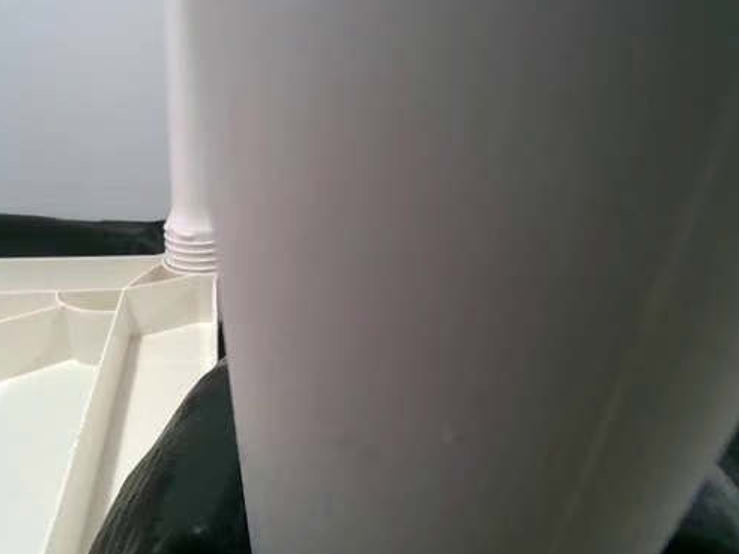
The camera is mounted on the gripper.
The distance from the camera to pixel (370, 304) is 49 mm.
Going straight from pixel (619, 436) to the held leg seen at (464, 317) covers 19 mm.
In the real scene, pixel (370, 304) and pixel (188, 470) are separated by 27 mm, point to point.
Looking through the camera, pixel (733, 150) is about 44 mm away.
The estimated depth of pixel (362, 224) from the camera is 47 mm.
